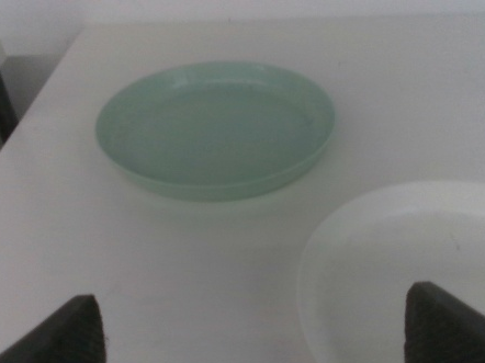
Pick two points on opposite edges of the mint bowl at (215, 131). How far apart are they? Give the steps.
Real size ≈ 18.4 cm
Opposite edges: (96, 131), (330, 131)
Apparent size = 330 - 96 = 234 px
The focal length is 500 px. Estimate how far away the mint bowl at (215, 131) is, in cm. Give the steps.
Depth = focal length · real size / apparent size = 500 · 18.4 / 234 = 39.3 cm
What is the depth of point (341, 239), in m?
0.306
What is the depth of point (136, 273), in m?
0.300
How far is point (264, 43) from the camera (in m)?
0.552
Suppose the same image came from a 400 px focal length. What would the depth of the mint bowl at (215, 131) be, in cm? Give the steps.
Depth = focal length · real size / apparent size = 400 · 18.4 / 234 = 31.5 cm
